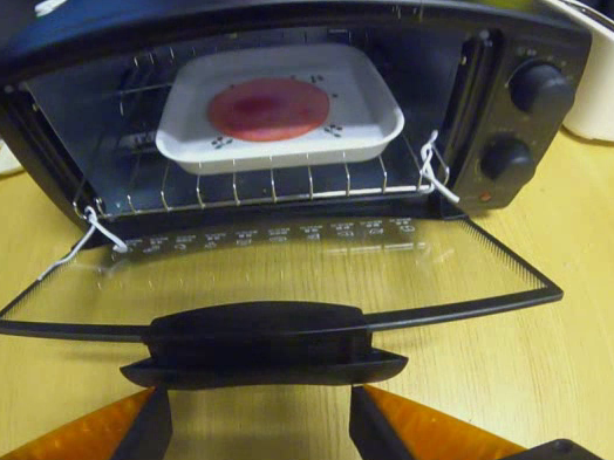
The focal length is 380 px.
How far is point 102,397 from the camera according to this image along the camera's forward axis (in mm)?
170

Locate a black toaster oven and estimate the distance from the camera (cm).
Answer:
(300,96), 21.4 cm

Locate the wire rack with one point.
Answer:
[265,184]

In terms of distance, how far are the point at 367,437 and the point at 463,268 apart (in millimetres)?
121

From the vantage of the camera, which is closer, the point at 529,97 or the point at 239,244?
the point at 529,97

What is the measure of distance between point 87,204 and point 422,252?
0.194 meters

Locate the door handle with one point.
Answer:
(265, 344)

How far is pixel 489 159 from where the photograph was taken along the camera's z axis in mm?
176

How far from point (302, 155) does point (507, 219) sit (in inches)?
5.46

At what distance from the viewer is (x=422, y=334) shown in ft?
0.610

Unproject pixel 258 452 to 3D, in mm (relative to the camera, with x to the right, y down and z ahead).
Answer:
(-20, 122, 154)

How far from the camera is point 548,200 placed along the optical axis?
228 millimetres

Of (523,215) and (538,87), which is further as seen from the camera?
(523,215)

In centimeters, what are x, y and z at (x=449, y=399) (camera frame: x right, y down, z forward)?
(7.2, 9.4, 16.2)

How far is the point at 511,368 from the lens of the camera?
16.7 cm

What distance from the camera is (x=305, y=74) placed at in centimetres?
23.0

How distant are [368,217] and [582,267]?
0.146 metres

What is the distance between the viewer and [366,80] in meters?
0.221

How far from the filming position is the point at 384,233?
21.8 centimetres

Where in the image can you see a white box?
(609, 79)
